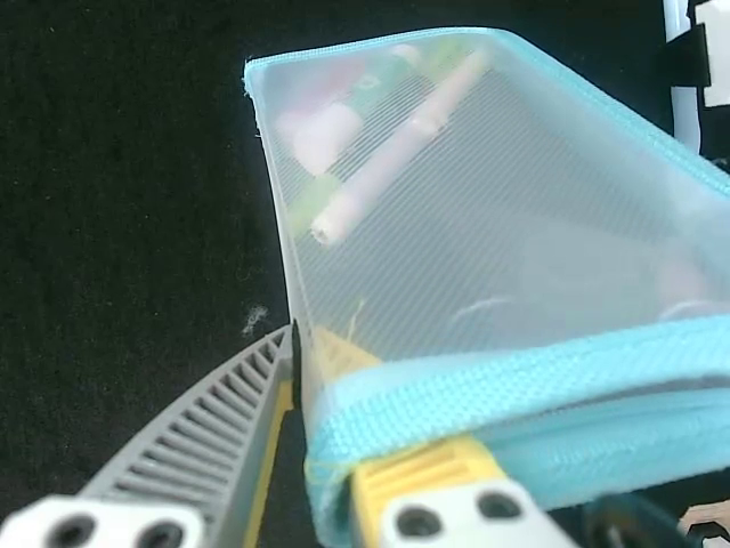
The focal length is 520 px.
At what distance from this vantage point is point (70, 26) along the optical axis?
258mm

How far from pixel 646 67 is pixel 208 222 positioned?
0.235m

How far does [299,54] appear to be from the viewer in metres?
0.261

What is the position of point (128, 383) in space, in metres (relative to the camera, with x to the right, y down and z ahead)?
(-0.110, 0.057, 0.257)

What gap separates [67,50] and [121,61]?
0.027 meters

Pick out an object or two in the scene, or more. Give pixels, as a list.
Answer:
- white pen (395,155)
- pouch wall (489,194)

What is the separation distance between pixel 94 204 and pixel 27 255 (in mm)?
41

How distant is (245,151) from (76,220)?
9.0 cm

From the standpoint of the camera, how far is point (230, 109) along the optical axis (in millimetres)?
259

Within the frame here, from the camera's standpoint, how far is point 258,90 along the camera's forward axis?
0.259m

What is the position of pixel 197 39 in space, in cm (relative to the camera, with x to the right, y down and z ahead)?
(-7.7, -11.3, 25.9)

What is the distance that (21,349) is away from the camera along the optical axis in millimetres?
257

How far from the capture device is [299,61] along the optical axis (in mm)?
261

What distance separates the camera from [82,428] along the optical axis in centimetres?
25.7

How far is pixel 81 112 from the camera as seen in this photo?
25.8cm
